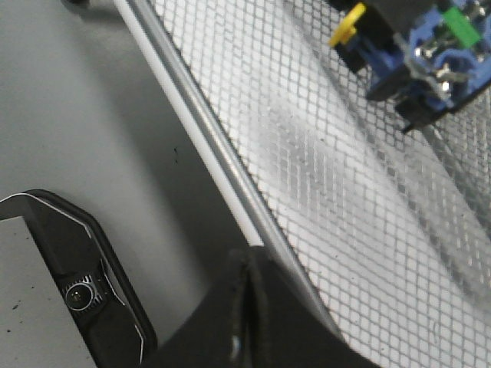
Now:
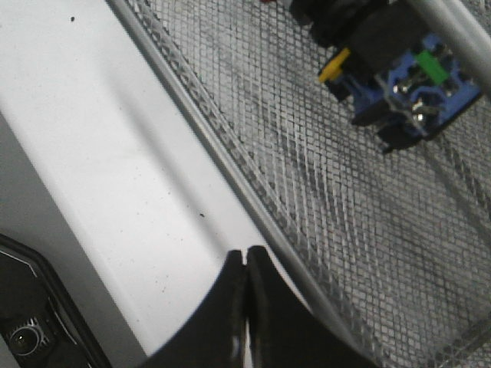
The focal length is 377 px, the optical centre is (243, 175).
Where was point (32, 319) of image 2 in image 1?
[87, 276]
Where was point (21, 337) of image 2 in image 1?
[76, 293]
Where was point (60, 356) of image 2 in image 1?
[109, 315]
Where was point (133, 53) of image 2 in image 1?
out of view
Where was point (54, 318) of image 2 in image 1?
[106, 278]
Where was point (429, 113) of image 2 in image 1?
moved
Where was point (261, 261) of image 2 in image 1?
on the gripper
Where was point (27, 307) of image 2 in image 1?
[82, 265]
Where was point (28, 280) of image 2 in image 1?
[83, 241]
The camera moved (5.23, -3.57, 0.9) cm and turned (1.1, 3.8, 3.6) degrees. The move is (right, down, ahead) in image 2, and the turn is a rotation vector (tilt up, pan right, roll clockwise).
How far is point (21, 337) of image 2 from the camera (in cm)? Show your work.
Match in image 1: (76, 293)
Lens distortion: small
Without the rotation = (76, 293) rotated by (-1.1, -3.8, -3.6) degrees = (52, 316)
Disparity in x = 52 - 21 = 31 px
Pixels from centre = 52 - 243 = -191 px
Depth = (focal length · move right - pixels from centre · move ahead) / disparity = (377 · 5.23 - (-191) · 0.9) / 31 = (1971.71 - (-171.9)) / 31 = 2143.61 / 31 = 69.1 cm
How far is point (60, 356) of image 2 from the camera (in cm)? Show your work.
Match in image 1: (109, 315)
Lens distortion: small
Without the rotation = (109, 315) rotated by (-1.1, -3.8, -3.6) degrees = (89, 336)
Disparity in x = 89 - 60 = 29 px
Pixels from centre = 89 - 243 = -154 px
Depth = (focal length · move right - pixels from centre · move ahead) / disparity = (377 · 5.23 - (-154) · 0.9) / 29 = (1971.71 - (-138.6)) / 29 = 2110.31 / 29 = 72.8 cm
